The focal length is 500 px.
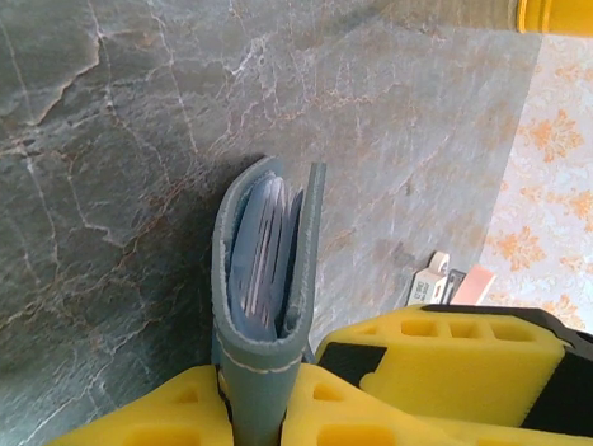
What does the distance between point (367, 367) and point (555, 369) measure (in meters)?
0.047

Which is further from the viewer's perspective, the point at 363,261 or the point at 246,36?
the point at 363,261

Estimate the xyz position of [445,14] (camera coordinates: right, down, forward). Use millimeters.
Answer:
(69, -98, 238)

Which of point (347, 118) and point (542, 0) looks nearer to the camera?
point (347, 118)

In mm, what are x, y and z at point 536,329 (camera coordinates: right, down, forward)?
(65, 29, 143)

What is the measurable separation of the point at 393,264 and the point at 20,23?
24.1 cm

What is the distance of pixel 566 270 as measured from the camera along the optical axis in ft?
1.994

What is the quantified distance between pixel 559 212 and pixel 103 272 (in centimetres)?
60.3

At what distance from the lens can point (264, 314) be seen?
8.6 centimetres

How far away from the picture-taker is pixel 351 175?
196 mm

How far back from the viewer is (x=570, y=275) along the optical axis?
60.7 centimetres

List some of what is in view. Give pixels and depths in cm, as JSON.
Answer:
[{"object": "card holder", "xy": [262, 249], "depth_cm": 9.9}]

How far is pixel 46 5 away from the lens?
7.2 cm

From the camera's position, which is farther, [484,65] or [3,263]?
[484,65]

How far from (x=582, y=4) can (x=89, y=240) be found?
38.2 centimetres

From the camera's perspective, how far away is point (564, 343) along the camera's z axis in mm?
136

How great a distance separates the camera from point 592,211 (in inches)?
22.88

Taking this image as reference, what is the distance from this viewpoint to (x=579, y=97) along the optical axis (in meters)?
0.562
